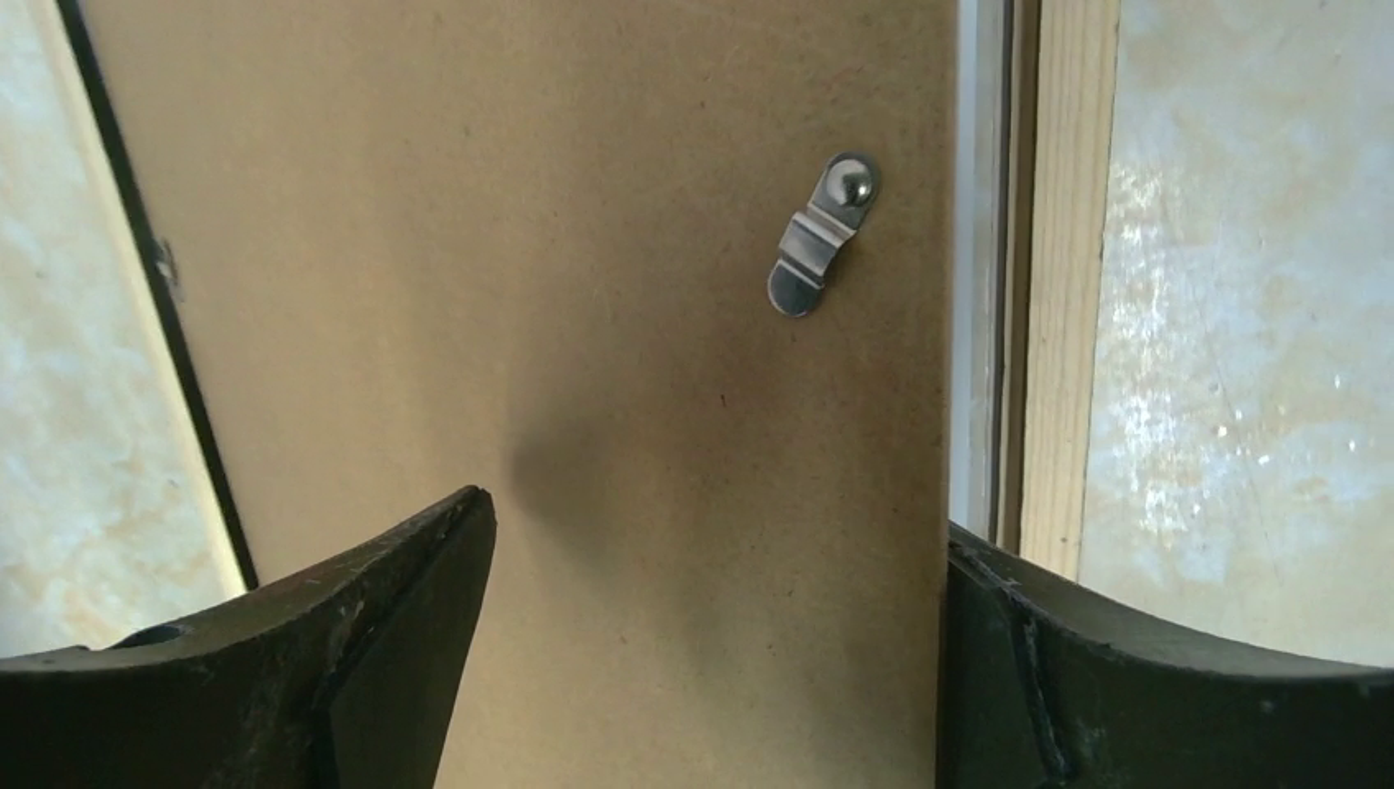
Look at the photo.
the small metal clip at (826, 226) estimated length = 1 inch
